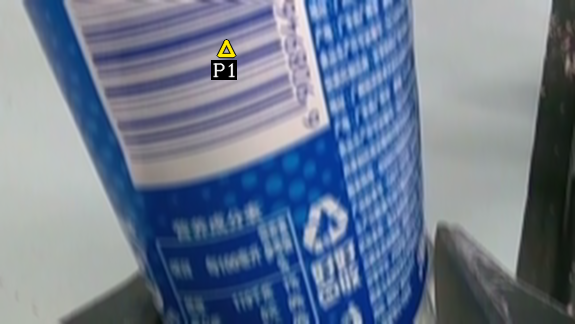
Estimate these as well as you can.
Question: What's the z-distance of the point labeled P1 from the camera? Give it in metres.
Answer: 0.078 metres

